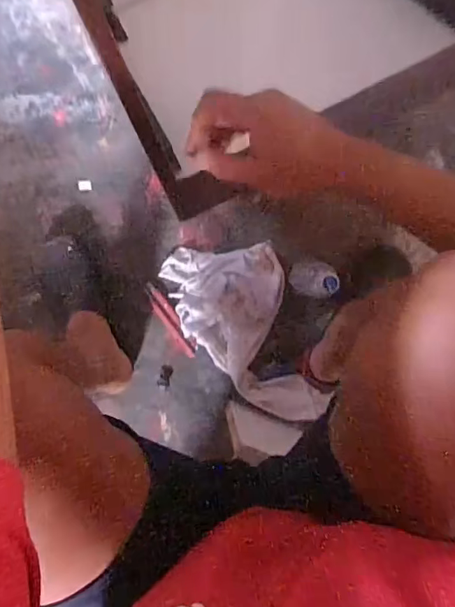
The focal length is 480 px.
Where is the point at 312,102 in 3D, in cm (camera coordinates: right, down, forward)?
(13.1, -31.0, 74.3)

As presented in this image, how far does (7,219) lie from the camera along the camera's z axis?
0.828m

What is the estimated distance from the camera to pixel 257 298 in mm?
854

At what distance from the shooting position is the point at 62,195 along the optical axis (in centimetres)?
84.4

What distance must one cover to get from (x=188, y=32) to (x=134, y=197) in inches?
10.85

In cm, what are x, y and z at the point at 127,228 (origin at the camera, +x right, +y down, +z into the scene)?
(-18.0, -13.4, 86.4)

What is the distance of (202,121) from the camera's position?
42.9 centimetres

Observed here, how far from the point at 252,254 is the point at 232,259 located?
0.036 meters

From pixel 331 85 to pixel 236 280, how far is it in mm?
339

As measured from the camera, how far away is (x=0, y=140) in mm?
822

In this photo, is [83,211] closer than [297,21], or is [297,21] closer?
[297,21]

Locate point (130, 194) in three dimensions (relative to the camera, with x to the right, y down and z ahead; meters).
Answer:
(-0.172, -0.193, 0.855)

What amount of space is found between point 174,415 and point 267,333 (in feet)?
0.764

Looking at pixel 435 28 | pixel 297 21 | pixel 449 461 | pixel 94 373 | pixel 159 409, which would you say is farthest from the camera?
pixel 159 409

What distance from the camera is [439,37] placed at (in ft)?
2.013

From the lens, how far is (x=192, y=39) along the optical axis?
2.459 ft

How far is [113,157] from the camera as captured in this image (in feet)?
2.763

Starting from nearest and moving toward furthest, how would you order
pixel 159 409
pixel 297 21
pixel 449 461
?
pixel 449 461
pixel 297 21
pixel 159 409

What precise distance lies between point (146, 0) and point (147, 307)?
0.486m

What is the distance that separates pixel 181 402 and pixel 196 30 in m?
0.625

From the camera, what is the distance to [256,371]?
0.886 metres

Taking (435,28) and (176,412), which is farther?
(176,412)
